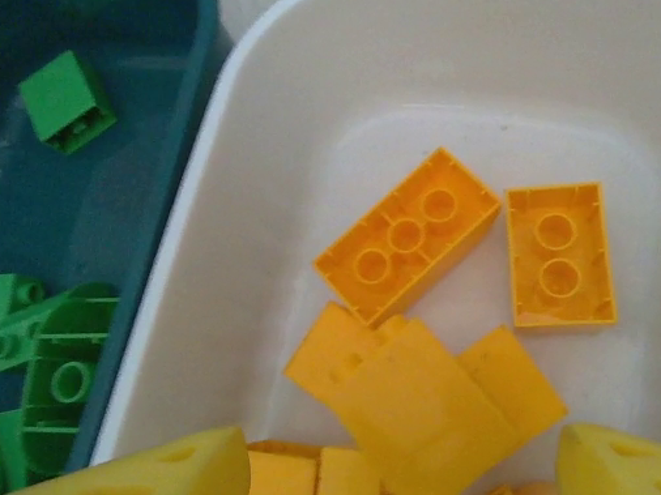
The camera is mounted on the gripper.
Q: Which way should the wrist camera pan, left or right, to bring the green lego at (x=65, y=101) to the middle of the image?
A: left
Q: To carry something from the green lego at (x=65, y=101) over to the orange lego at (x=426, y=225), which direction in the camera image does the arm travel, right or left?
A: right
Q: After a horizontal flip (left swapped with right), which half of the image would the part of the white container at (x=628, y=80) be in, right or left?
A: left
